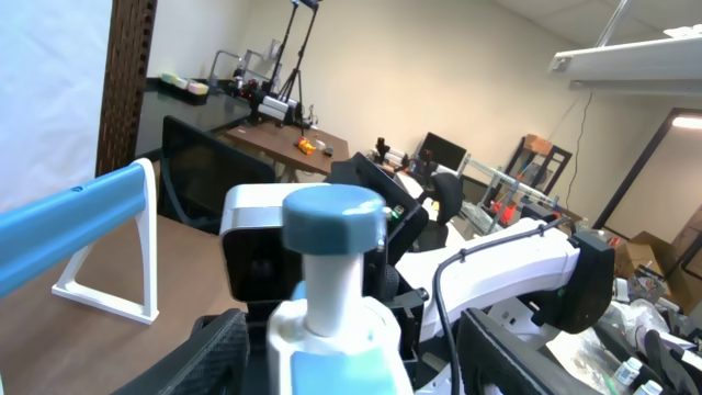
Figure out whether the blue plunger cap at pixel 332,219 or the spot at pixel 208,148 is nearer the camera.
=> The blue plunger cap at pixel 332,219
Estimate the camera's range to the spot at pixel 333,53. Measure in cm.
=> 365 cm
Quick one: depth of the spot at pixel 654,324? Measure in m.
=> 1.37 m
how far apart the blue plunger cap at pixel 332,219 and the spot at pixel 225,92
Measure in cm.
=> 318 cm
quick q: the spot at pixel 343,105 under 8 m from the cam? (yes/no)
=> Yes
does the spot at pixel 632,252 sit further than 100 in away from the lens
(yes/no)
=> Yes
